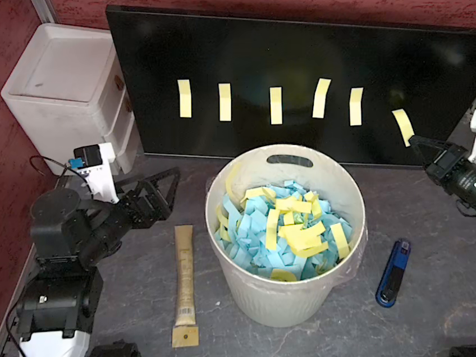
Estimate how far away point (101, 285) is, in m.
0.536
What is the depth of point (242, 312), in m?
0.844
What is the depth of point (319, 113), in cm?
71.6
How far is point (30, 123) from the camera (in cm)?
90.7
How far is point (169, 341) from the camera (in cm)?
80.7
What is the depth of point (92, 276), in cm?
51.1
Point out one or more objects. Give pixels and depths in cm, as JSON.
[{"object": "beige plastic waste bin", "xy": [270, 302], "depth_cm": 68.7}]
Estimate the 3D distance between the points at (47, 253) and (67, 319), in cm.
8.1
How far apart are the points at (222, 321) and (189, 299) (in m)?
0.083
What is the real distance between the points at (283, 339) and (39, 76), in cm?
80.1
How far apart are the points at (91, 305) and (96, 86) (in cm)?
55.7
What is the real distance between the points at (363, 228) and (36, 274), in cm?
46.6
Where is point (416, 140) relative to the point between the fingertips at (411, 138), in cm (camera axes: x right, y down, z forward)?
0.5, 0.3, -0.9
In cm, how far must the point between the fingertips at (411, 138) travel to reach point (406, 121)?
3.4
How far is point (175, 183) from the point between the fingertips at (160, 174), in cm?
5.8
